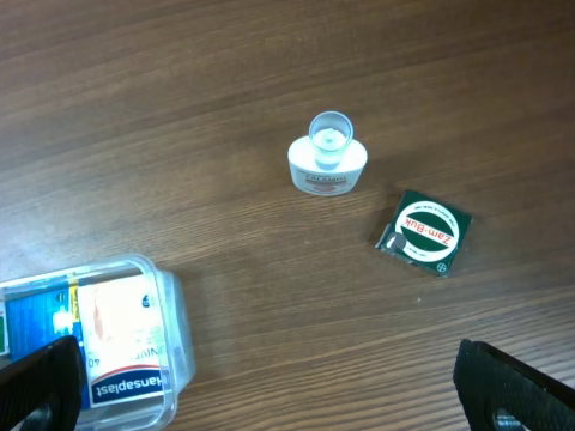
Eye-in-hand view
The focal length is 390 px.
**Question:** camera to the spot at <174, 178> distance pls
1: 26.0 cm
2: 41.4 cm
**Answer:** 2

**Question:** how far away is the spot at <484, 177> from the camera in this shot
1: 39.4 cm
2: 20.7 cm
**Answer:** 1

**Question:** distance from camera to the spot at <119, 198>?
1: 41.3 cm
2: 72.5 cm
3: 127.1 cm
**Answer:** 1

**Question:** Which is at less depth: the spot at <32, 28> or the spot at <451, 265>?
1: the spot at <32, 28>
2: the spot at <451, 265>
**Answer:** 2

